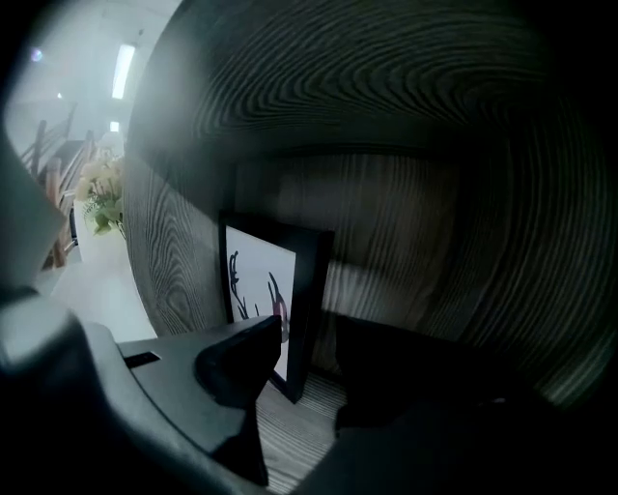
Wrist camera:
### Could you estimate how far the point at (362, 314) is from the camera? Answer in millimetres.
~133 millimetres.

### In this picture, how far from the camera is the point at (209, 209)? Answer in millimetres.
~155 millimetres.

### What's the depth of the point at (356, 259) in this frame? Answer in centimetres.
~12.8 centimetres.

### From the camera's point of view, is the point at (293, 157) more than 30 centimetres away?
No.

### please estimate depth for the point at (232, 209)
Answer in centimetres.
~18.6 centimetres.

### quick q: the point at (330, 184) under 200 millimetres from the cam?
Yes.

